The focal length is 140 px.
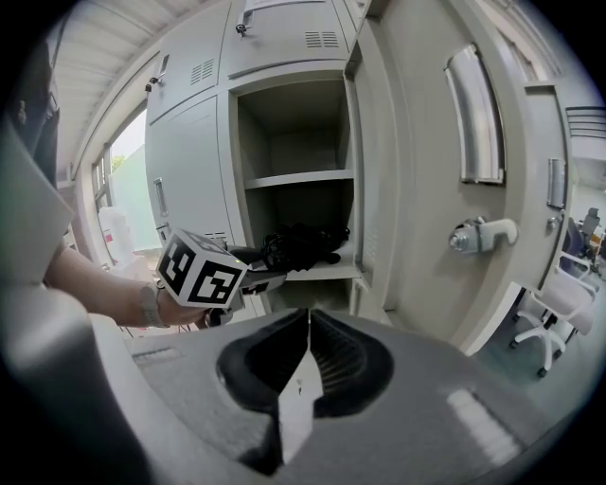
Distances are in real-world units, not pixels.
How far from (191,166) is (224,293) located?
1.005 ft

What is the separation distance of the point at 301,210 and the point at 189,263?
1.978 feet

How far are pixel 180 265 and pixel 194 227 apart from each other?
0.24 meters

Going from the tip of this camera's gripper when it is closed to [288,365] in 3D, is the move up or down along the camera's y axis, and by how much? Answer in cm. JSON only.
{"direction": "down", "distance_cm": 3.4}

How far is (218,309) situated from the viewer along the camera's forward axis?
7.52 inches

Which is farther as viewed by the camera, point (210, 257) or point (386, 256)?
point (386, 256)

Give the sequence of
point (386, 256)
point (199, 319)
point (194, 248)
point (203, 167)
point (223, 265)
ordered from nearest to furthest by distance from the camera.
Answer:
point (194, 248) → point (223, 265) → point (386, 256) → point (199, 319) → point (203, 167)

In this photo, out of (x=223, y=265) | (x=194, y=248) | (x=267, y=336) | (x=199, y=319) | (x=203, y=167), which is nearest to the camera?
(x=267, y=336)

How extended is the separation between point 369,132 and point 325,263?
0.28 m

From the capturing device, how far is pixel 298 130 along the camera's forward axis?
21.38 inches

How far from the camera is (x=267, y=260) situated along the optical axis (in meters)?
0.28

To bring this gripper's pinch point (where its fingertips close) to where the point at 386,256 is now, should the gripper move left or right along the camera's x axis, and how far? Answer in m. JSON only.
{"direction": "right", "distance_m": 0.111}

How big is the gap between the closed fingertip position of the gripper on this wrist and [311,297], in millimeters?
472

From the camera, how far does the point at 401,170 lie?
0.400 feet

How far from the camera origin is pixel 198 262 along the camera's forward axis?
0.412 feet

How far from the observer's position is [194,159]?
9.98 inches

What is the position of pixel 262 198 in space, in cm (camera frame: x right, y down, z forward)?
(-15.0, -14.7, 48.0)

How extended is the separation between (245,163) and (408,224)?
1.289ft

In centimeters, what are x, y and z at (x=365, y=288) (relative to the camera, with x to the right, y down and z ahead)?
(12.8, 10.4, 28.7)

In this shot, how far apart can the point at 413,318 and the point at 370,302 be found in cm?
15.2

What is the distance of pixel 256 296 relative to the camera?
36.5 centimetres

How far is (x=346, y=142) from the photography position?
36.6cm

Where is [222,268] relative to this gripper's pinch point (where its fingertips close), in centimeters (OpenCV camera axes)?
(-8.7, -2.1, 4.0)

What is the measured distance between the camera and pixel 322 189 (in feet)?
2.14

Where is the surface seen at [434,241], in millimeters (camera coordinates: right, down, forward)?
(116, 1, 104)

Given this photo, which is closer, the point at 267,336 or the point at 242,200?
the point at 267,336

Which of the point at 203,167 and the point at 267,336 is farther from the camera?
the point at 203,167
